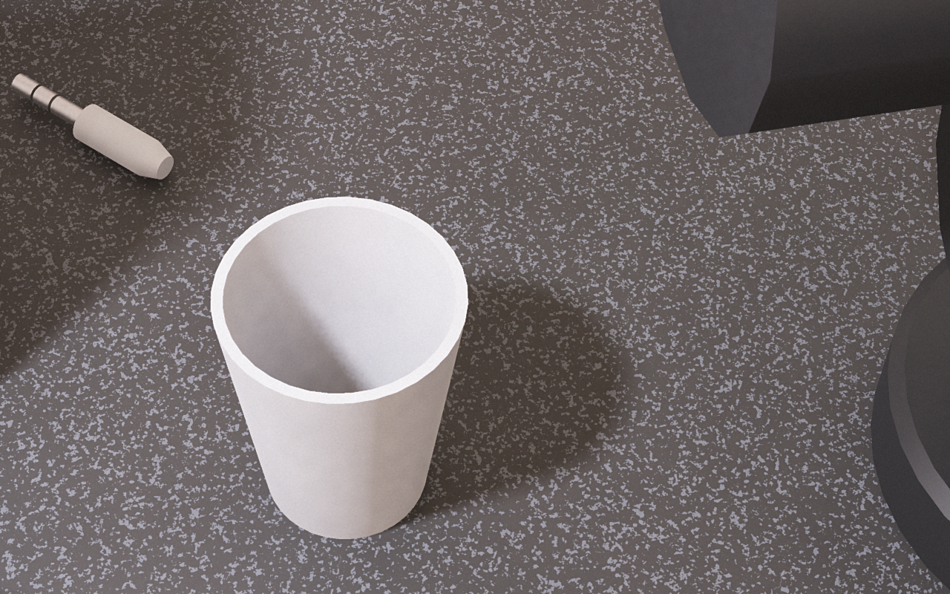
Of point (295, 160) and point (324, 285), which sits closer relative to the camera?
point (324, 285)

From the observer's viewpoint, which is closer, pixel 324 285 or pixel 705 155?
pixel 324 285

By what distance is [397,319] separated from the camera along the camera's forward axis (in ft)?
1.919

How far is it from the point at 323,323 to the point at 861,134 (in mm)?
206

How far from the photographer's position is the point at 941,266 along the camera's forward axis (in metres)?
0.618

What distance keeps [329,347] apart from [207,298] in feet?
0.204

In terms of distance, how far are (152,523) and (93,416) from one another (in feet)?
0.134

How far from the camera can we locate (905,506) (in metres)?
0.589

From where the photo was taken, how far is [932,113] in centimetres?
69.7

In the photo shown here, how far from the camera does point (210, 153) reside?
0.679 metres

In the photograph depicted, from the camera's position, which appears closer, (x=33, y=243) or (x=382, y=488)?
(x=382, y=488)

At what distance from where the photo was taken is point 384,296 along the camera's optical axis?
1.908 feet

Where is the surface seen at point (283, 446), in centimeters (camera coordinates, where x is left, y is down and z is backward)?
(5.0, 3.9, -55.2)

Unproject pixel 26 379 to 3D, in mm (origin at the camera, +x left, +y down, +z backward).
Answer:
(133, 25, -625)

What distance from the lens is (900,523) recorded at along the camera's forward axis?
0.595 metres

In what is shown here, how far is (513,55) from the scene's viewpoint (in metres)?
0.708

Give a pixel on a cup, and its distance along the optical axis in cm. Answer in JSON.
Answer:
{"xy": [341, 334], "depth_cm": 59.6}

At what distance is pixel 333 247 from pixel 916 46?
7.45 inches
